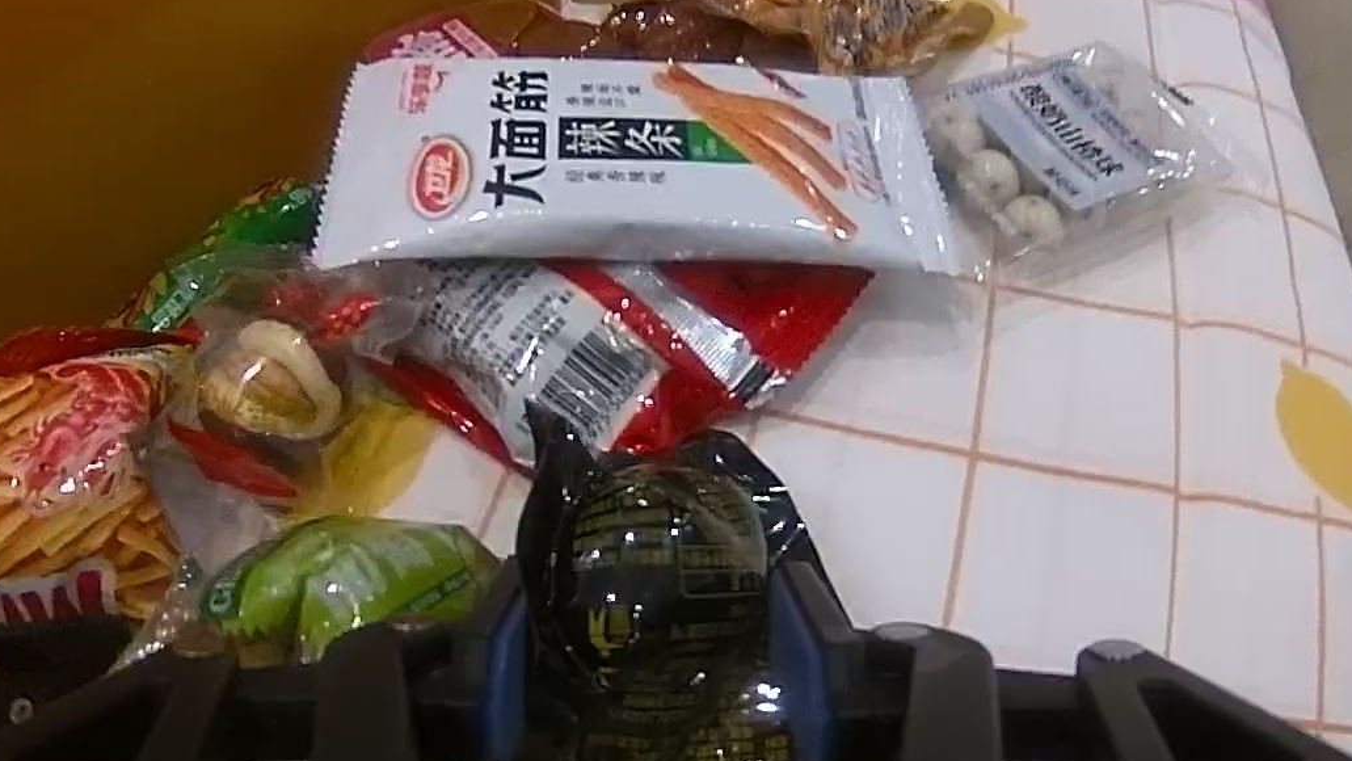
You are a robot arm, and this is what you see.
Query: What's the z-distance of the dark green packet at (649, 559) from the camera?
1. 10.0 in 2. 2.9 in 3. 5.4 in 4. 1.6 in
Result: 3
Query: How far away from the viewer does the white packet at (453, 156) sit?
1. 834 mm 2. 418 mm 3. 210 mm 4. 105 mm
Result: 3
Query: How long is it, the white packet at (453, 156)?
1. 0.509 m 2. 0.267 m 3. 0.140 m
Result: 3
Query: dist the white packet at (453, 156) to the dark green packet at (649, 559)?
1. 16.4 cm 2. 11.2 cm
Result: 2
